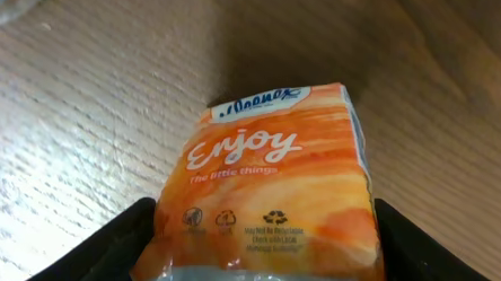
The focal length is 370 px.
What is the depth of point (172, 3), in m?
0.133
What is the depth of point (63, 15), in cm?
12.9
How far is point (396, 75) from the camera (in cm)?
15.2
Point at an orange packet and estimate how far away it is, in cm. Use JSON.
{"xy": [266, 214], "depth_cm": 7.1}
